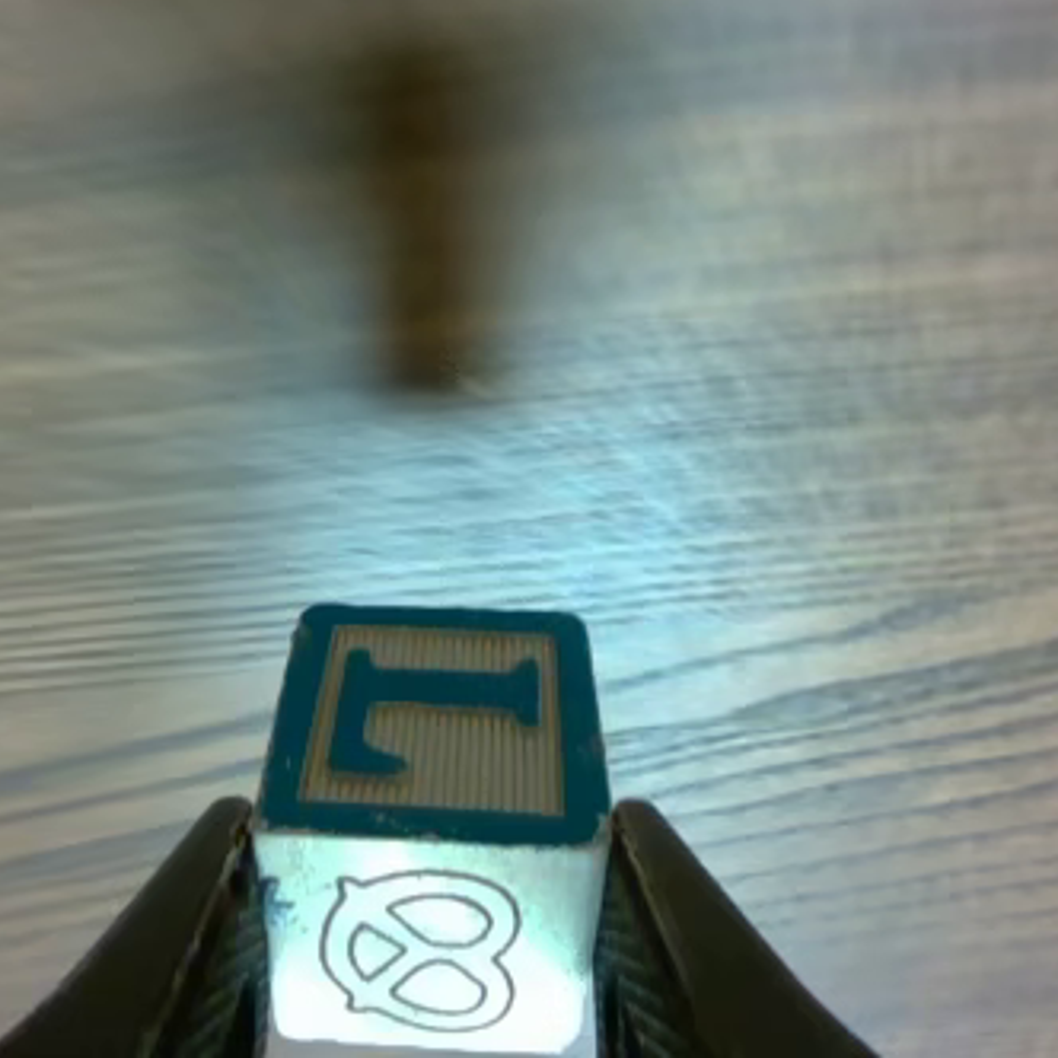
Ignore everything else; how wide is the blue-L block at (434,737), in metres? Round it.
0.03 m

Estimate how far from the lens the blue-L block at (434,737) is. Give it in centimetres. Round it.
9 cm

